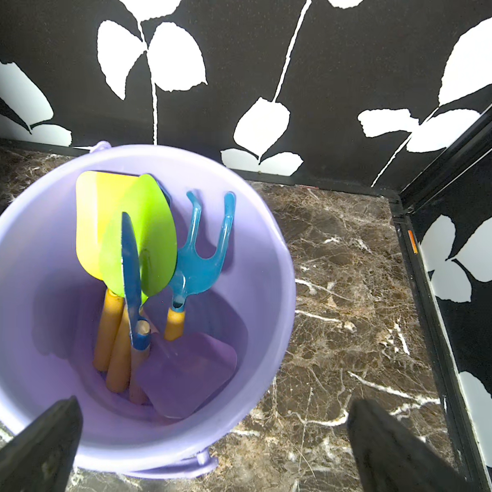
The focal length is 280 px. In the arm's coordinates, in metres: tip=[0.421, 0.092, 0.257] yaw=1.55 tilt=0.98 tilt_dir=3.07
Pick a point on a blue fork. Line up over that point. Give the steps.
Blue fork: at (197, 272)
Going straight down, the gripper lands at: (203, 414)
Gap right in the picture ≈ -0.005 m
Gap up in the picture ≈ 0.111 m
Picture right, in the arm's axes = (cos(yaw), sin(yaw)) = (cos(1.55), sin(1.55)) = (0.021, 1.000)
Picture up, in the arm's axes = (-sin(yaw), cos(yaw)) = (-1.000, 0.021)
Move = gap right × picture right + gap up × picture up = -0.005 × (0.021, 1.000) + 0.111 × (-1.000, 0.021) = (-0.111, -0.003) m
New position = tip + move = (0.421, 0.092) + (-0.111, -0.003) = (0.310, 0.089) m
Length of the move = √((-0.111)² + (-0.003)²) = 0.111 m
Lined up already (within 0.02 m)? 0.111 ≥ 0.02, so no
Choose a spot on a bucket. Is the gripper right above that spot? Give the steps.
Bucket: at (33, 303)
Going straight down, the gripper lands at: (203, 414)
Gap right in the picture ≈ -0.129 m
Gap up in the picture ≈ 0.068 m
Picture right, in the arm's axes = (cos(yaw), sin(yaw)) = (cos(1.55), sin(1.55)) = (0.021, 1.000)
Picture up, in the arm's axes = (-sin(yaw), cos(yaw)) = (-1.000, 0.021)
Move = gap right × picture right + gap up × picture up = -0.129 × (0.021, 1.000) + 0.068 × (-1.000, 0.021) = (-0.071, -0.128) m
New position = tip + move = (0.421, 0.092) + (-0.071, -0.128) = (0.350, -0.036) m
Length of the move = √((-0.071)² + (-0.128)²) = 0.146 m
Lined up (within 0.02 m)? 0.146 ≥ 0.02, so no
